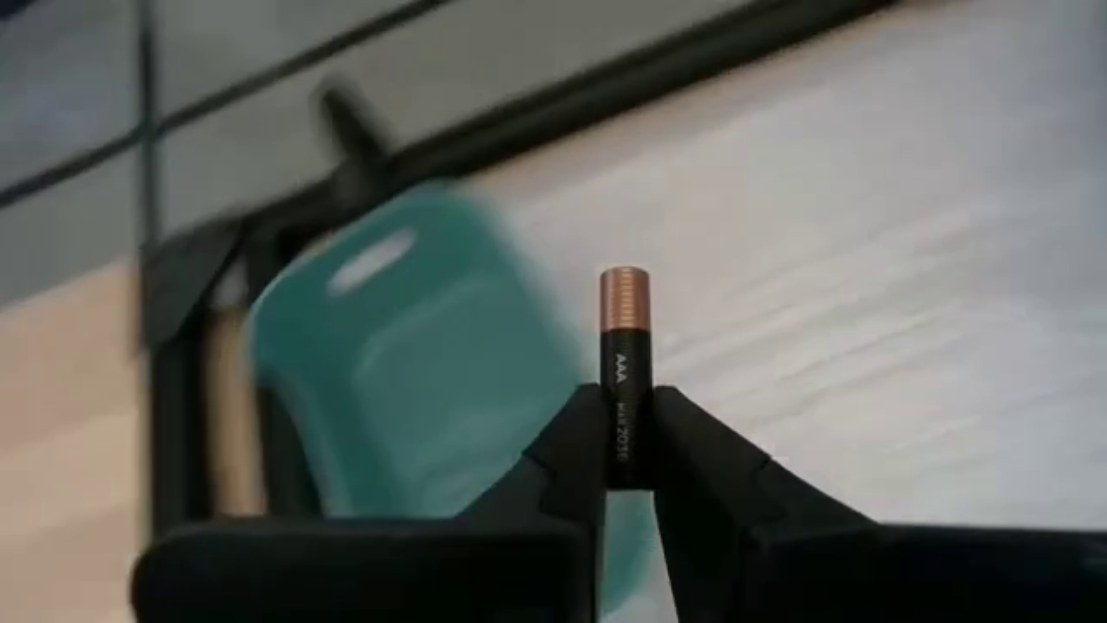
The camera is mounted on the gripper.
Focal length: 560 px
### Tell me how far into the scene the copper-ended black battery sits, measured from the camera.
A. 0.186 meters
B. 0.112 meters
B. 0.112 meters

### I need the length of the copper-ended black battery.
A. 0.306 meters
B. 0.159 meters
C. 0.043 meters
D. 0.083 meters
C. 0.043 meters

